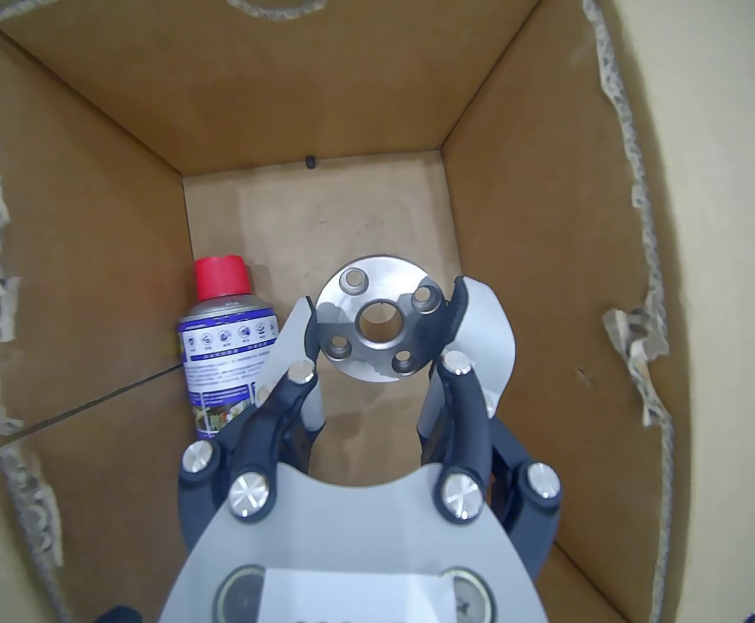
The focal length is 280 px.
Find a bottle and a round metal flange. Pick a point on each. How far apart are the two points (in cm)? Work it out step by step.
Bottle: at (226, 336), depth ≈ 16.6 cm
Round metal flange: at (373, 351), depth ≈ 11.9 cm
Gap in the image plane ≈ 8.6 cm
Depth gap = 16.6 − 11.9 = 4.7 cm
Total distance = √(gap in the image plane² + depth gap²) = √(8.6² + 4.7²) = 9.8 cm
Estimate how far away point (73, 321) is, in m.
0.111
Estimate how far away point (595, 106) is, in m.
0.101
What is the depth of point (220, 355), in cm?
16.5
